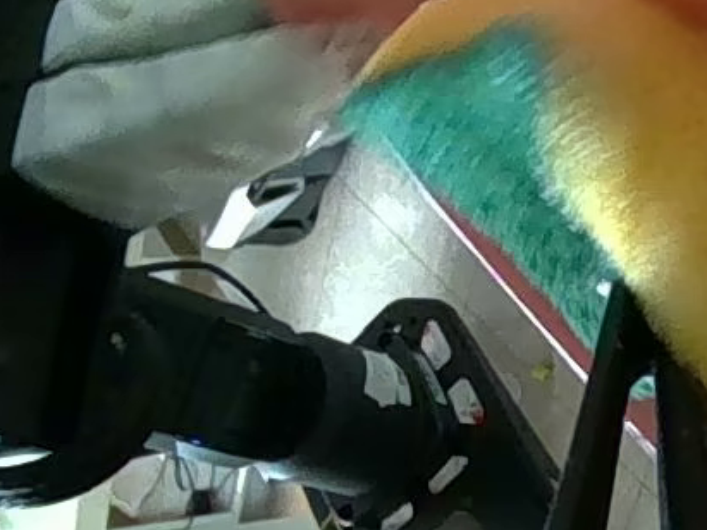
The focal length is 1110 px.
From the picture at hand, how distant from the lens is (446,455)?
0.64 m

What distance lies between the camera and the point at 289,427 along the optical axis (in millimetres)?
594

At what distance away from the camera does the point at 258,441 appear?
57.6cm

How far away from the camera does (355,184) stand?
2.38 m
